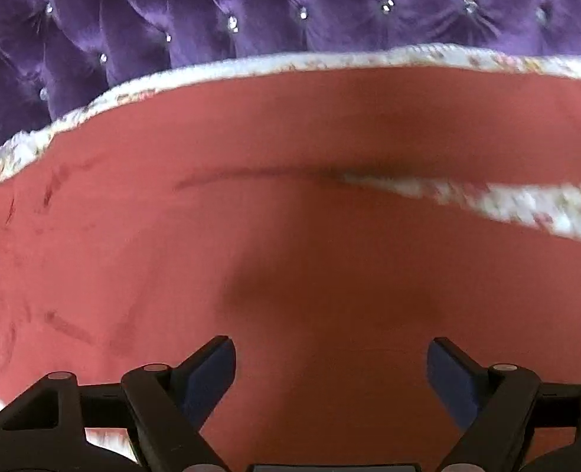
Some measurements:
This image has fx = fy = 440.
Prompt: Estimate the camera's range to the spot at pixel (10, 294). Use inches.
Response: about 12 in

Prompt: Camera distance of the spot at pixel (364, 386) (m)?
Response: about 0.22 m

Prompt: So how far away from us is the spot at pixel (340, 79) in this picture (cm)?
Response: about 42 cm

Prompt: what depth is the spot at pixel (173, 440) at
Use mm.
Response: about 70 mm

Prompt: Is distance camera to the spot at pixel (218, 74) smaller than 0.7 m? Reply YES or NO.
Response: YES

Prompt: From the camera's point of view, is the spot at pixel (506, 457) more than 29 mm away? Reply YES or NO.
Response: YES

